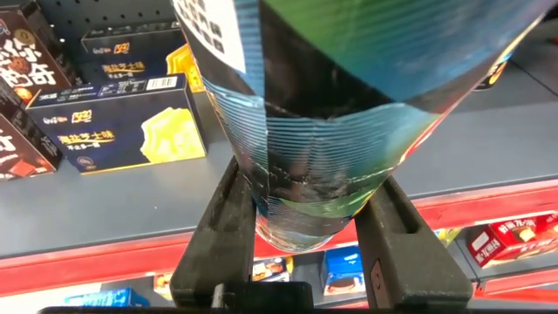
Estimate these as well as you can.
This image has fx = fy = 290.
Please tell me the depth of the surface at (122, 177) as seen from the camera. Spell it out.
fourteen inches
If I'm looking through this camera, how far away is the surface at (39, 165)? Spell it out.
fourteen inches
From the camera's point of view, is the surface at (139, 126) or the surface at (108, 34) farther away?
the surface at (108, 34)
